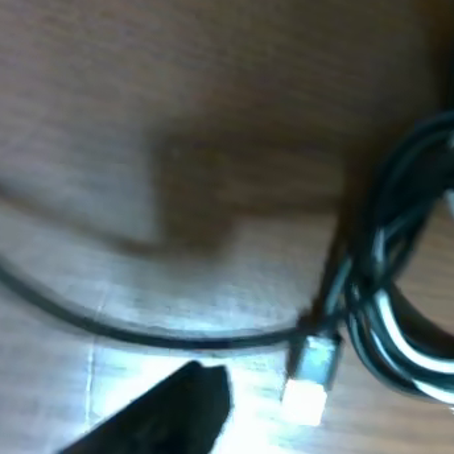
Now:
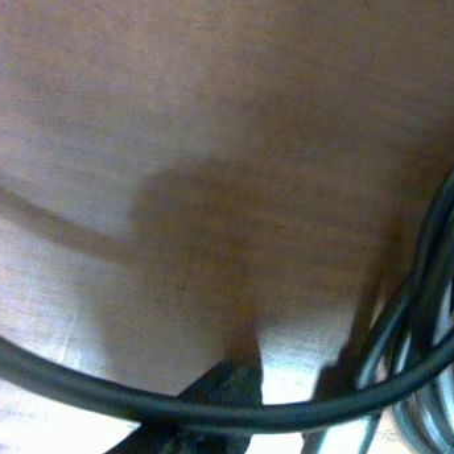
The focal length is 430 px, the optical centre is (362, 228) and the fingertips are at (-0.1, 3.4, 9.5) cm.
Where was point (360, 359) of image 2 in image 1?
[326, 296]
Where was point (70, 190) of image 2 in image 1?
[91, 184]
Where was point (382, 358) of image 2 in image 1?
[342, 297]
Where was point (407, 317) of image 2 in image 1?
[358, 264]
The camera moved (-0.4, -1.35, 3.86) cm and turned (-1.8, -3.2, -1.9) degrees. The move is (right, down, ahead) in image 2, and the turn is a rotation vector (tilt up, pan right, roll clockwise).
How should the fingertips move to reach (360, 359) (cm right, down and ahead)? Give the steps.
Same point in image 1: (326, 296)
Lens distortion: small
Corrected for the turn = (326, 296) rotated by (1.8, 3.2, 1.9) degrees = (348, 281)
Disparity in y = 281 - 359 = -78 px
Pixels from centre = 281 - 228 = 53 px
Depth = (focal length * move down - pixels from centre * move ahead) / disparity = (430 * (-1.35) - 53 * 3.86) / (-78) = (-580.5 - 204.58) / (-78) = -785.08 / (-78) = 10.1 cm
Right of the camera = (x - centre x) * depth / focal length = (360 - 362) * 10.1 / 430 = 0.0 cm
Down from the camera = (y - centre y) * depth / focal length = (359 - 228) * 10.1 / 430 = 3.1 cm
Offset = (right, down, depth) - fingertips = (0.0, 3.1, 10.1) - (-0.1, 3.4, 9.5) = (0.1, -0.3, 0.6) cm
Would closing now pinch that exact spot? maybe
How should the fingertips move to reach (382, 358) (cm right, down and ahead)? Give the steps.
Same point in image 1: (342, 297)
Lens distortion: small
Corrected for the turn = (342, 297) rotated by (1.8, 3.2, 1.9) degrees = (364, 283)
Disparity in y = 283 - 358 = -75 px
Pixels from centre = 283 - 228 = 55 px
Depth = (focal length * move down - pixels from centre * move ahead) / disparity = (430 * (-1.35) - 55 * 3.86) / (-75) = (-580.5 - 212.3) / (-75) = -792.8 / (-75) = 10.6 cm
Right of the camera = (x - centre x) * depth / focal length = (382 - 362) * 10.6 / 430 = 0.5 cm
Down from the camera = (y - centre y) * depth / focal length = (358 - 228) * 10.6 / 430 = 3.2 cm
Offset = (right, down, depth) - fingertips = (0.5, 3.2, 10.6) - (-0.1, 3.4, 9.5) = (0.6, -0.2, 1.1) cm
Would closing now pinch that exact spot? maybe
